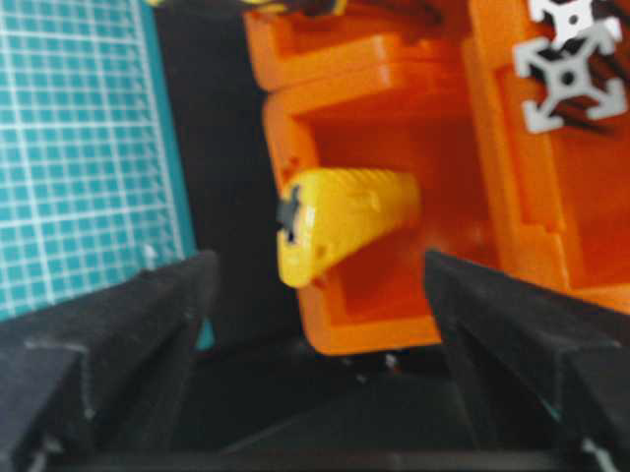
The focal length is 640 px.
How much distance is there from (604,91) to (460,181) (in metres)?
0.210

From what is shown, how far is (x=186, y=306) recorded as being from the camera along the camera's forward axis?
13.0cm

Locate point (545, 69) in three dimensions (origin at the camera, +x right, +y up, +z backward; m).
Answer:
(0.053, 0.040, -0.144)

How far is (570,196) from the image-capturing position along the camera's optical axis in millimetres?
176

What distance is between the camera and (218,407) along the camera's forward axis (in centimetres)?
37.8

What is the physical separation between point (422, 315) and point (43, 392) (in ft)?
0.575

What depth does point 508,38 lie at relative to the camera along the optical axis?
0.175 m

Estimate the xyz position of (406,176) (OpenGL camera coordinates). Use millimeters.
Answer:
(46, 33, -309)

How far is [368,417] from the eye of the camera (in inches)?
15.12

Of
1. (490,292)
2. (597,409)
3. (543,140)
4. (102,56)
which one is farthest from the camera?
(102,56)

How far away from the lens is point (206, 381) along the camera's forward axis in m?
0.375

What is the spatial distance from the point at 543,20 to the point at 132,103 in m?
0.250

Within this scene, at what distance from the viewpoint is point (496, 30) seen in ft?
0.580

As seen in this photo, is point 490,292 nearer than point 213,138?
Yes

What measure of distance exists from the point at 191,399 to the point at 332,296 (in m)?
0.159

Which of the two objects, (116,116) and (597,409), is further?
(116,116)

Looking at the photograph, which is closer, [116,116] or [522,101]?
[522,101]

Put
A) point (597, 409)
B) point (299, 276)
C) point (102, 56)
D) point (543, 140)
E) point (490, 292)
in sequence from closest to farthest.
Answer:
1. point (597, 409)
2. point (490, 292)
3. point (543, 140)
4. point (299, 276)
5. point (102, 56)

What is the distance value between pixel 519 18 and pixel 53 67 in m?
0.252

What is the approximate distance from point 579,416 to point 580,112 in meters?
0.093

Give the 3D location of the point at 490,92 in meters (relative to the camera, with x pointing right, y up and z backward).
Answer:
(0.051, 0.043, -0.181)

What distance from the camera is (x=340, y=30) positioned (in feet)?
0.942

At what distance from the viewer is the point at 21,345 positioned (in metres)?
0.087
